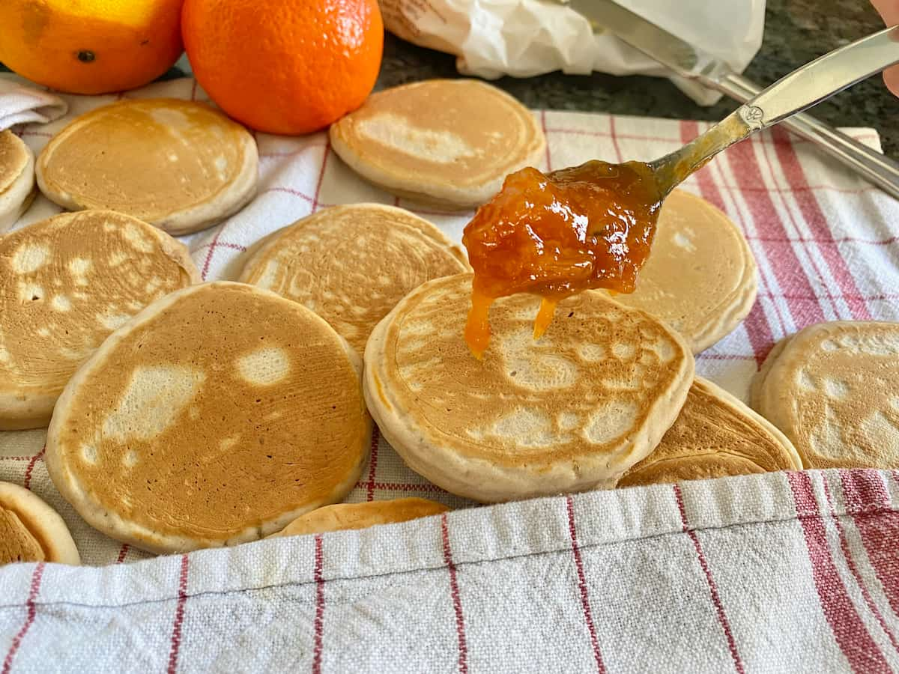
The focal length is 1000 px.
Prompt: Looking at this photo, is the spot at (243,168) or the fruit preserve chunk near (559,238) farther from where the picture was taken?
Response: The spot at (243,168)

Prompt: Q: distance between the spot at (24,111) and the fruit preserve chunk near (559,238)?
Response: 224 millimeters

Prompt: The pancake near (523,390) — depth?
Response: 295 millimeters

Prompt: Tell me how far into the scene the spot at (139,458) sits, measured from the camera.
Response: 284 millimeters

